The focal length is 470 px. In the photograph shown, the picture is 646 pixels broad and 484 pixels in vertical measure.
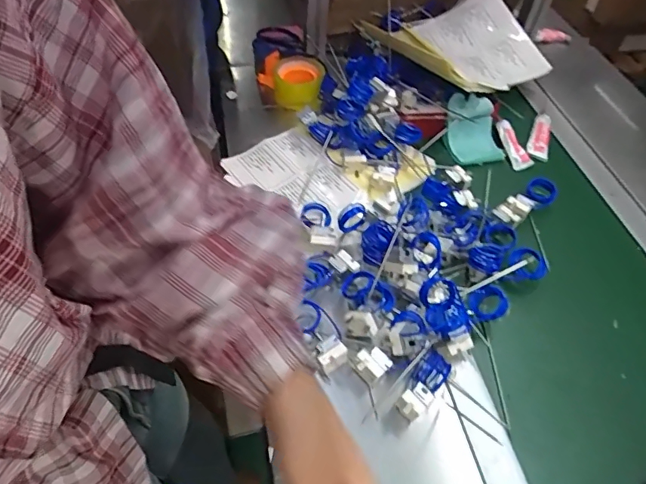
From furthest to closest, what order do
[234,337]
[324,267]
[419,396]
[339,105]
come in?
[339,105]
[324,267]
[419,396]
[234,337]

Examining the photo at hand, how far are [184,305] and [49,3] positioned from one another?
0.583ft

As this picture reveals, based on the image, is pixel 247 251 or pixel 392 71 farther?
pixel 392 71

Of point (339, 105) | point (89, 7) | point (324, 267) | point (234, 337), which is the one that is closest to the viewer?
point (89, 7)

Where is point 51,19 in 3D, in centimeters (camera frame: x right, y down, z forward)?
(-14.2, -11.6, 24.5)

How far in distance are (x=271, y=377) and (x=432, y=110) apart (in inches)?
26.36

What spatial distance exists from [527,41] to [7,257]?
97.0 centimetres

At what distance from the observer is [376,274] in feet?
2.10

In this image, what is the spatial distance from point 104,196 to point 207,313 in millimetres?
93

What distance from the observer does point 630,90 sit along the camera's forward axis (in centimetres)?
116.1

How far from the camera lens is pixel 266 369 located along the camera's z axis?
29.8 centimetres

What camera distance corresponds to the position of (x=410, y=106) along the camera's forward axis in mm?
842

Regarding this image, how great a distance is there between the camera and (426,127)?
845mm

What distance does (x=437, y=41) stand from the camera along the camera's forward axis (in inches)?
37.70

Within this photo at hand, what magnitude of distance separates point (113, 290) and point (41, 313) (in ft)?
0.27

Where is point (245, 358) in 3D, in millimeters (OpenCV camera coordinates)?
(-50, 75, 302)

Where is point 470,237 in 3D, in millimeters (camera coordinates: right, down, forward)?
(216, -6, 688)

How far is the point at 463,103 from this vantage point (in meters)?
0.85

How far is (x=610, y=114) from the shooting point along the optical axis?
47.22 inches

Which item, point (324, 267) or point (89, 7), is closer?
point (89, 7)

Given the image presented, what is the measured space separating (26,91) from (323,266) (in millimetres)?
446

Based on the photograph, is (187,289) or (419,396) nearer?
(187,289)

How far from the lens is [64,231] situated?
275mm
